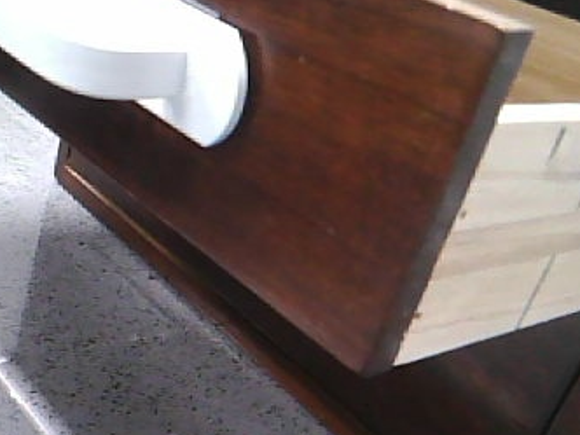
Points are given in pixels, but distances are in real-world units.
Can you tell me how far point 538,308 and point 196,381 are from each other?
0.573 feet

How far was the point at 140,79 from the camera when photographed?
8.10 inches

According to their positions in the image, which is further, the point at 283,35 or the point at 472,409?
the point at 472,409

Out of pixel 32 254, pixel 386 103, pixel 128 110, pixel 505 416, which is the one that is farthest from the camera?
pixel 32 254

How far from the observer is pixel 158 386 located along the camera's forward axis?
1.163 ft

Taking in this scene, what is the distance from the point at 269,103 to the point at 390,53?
0.115ft

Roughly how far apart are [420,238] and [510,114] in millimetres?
31

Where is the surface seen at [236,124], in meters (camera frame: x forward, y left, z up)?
(0.209, 0.013, 0.022)

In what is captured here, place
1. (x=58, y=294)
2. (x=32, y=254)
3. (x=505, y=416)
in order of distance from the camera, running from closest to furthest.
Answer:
(x=505, y=416)
(x=58, y=294)
(x=32, y=254)

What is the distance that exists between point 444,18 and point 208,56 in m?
0.06

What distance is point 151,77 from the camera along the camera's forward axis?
8.16 inches

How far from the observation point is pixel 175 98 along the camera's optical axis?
0.21 m

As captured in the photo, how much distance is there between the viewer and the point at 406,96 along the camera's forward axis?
176mm

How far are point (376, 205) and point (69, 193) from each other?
14.19 inches

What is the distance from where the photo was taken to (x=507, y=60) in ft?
0.54

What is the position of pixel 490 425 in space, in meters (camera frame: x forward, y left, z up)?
(0.308, -0.070, -0.073)

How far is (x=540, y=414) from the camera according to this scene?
295 millimetres

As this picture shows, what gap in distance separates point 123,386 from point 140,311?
2.60 inches

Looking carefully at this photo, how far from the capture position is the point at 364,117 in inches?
7.21

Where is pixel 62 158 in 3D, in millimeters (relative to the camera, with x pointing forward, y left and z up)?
(515, 139, 37)

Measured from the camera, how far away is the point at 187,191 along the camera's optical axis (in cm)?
22.5

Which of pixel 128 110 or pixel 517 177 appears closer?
pixel 517 177

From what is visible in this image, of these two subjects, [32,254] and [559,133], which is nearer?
[559,133]
